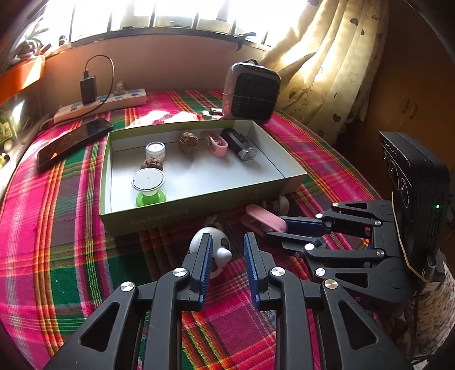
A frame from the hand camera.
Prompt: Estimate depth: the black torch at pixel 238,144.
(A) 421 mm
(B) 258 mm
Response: (B) 258 mm

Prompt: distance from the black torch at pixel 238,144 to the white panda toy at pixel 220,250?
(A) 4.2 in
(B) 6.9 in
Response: (B) 6.9 in

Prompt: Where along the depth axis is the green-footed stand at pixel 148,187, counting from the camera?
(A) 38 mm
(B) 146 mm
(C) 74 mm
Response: (B) 146 mm

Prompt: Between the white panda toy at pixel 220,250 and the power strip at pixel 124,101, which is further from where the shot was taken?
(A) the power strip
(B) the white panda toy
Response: (A) the power strip

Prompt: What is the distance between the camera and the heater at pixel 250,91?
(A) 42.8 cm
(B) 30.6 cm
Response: (B) 30.6 cm

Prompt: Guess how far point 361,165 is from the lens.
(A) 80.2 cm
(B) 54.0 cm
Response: (A) 80.2 cm

